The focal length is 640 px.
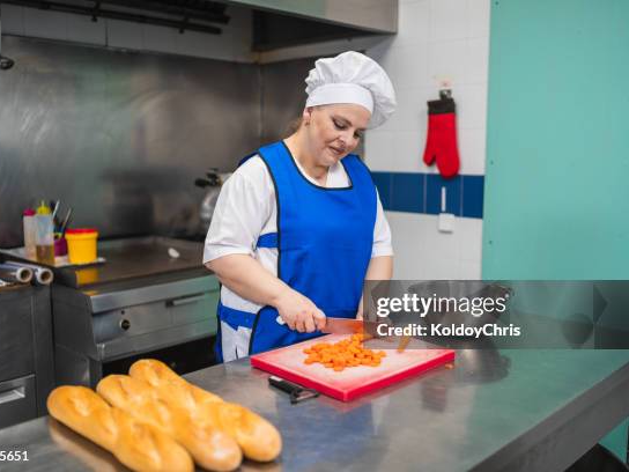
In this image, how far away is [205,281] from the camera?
9.68ft

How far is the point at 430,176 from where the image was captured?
3394 millimetres

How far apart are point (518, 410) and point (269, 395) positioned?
1.83ft

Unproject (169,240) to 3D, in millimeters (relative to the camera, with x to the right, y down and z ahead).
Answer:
(-824, 23, 3603)

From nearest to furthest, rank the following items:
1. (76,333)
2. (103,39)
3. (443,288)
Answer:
(443,288)
(76,333)
(103,39)

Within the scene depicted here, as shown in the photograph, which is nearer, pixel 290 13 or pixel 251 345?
pixel 251 345

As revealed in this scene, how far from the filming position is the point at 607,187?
2753mm

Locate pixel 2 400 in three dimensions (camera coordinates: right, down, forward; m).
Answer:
(-1.25, 0.66, 2.54)

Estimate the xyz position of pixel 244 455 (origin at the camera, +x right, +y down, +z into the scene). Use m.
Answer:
(-0.13, 0.40, 1.15)

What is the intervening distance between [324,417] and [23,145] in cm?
241

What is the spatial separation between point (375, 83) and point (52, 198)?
6.63 ft

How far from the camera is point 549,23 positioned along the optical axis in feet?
9.50

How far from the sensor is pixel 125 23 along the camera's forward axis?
3.44 meters

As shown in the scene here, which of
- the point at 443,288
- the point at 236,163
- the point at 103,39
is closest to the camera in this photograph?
the point at 443,288

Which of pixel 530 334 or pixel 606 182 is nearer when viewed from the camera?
pixel 530 334

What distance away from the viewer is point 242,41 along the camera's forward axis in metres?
4.08

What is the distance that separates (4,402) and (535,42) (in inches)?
109

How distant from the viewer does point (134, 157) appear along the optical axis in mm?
3577

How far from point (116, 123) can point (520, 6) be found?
2.15 meters

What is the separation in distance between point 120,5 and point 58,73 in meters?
0.50

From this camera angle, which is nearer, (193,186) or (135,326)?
(135,326)

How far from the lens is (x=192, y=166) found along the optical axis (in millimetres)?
3876

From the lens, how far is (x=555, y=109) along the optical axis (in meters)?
2.90
